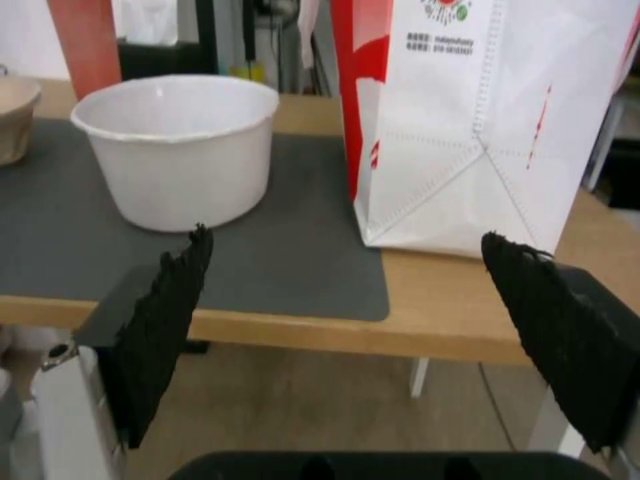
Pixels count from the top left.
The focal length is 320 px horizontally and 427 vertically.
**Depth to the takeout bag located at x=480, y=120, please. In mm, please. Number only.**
308

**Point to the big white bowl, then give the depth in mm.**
x=177, y=147, 310 mm

